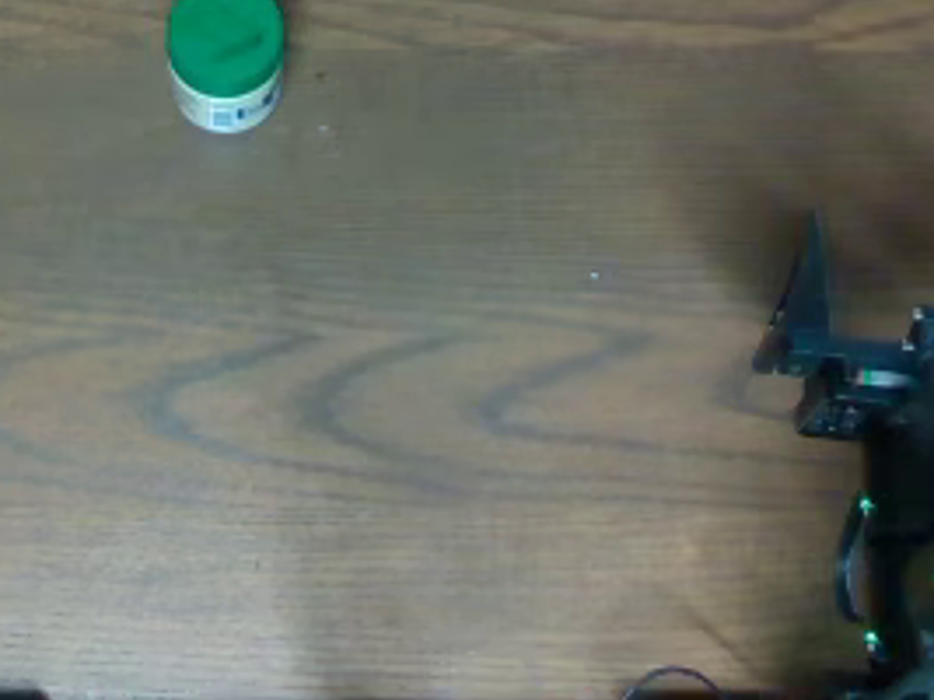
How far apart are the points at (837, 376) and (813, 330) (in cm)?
2.2
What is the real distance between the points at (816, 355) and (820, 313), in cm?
1.9
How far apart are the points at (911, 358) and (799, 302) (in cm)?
5.2
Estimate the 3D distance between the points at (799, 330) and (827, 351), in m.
0.02
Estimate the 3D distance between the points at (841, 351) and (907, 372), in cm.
2.9
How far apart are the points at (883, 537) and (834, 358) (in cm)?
8.0
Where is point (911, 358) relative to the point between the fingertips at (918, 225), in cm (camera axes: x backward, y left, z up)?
6.3, 2.9, -5.5
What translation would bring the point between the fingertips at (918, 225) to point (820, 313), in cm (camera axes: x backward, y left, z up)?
4.9, 6.4, -3.6
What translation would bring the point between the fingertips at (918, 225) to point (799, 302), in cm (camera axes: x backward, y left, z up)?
4.4, 7.2, -3.2
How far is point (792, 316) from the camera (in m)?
0.71
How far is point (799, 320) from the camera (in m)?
0.71
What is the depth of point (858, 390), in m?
0.69
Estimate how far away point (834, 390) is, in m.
0.70
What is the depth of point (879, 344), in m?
0.70
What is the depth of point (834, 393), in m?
0.69
